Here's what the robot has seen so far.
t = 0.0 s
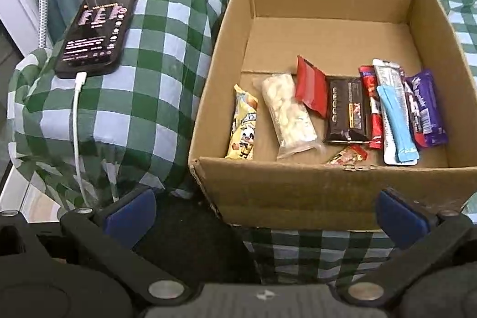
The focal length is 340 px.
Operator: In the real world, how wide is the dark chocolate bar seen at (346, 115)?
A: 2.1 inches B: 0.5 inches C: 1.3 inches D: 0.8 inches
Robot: A
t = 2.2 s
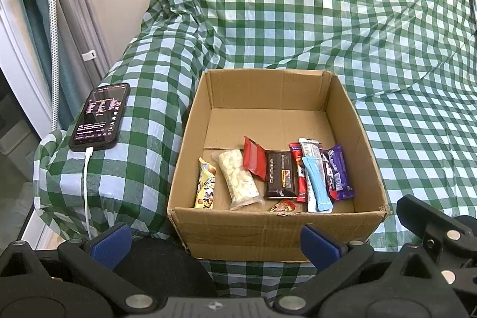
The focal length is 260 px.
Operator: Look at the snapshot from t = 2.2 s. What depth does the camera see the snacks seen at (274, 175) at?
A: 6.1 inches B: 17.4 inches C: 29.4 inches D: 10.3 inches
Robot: B
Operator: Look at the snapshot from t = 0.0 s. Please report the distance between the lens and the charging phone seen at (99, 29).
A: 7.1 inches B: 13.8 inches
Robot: B
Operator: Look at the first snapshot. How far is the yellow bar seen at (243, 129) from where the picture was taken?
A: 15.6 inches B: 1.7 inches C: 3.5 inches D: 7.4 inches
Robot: A
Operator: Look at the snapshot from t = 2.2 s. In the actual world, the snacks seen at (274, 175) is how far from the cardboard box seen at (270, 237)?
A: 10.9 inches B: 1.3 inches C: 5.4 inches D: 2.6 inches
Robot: C
